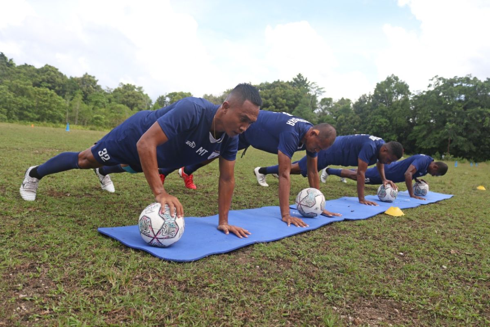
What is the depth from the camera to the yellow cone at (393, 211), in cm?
537.9
